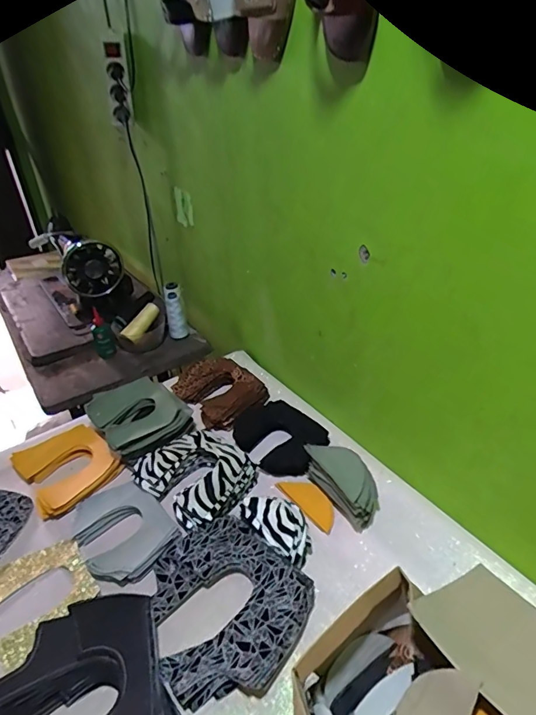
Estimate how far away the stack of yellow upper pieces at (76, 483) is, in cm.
76.6
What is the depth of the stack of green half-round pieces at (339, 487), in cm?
69.1
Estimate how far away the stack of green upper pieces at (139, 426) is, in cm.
81.9
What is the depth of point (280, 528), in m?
0.622
